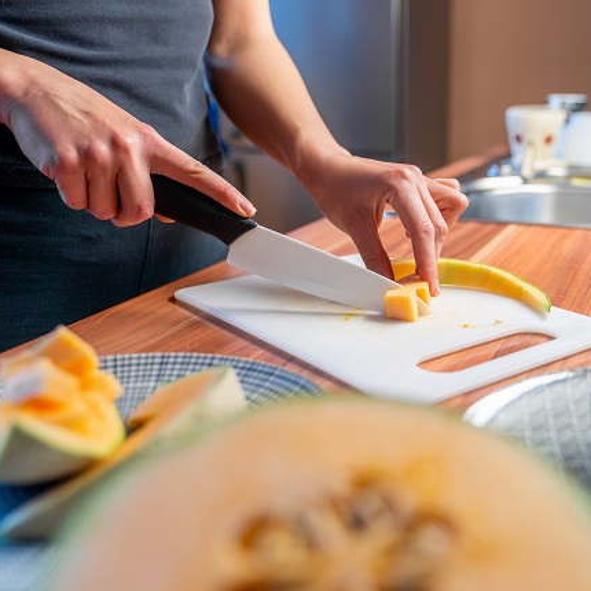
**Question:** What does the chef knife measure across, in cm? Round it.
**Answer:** Around 4 cm.

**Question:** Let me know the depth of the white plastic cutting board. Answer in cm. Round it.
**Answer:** Around 83 cm.

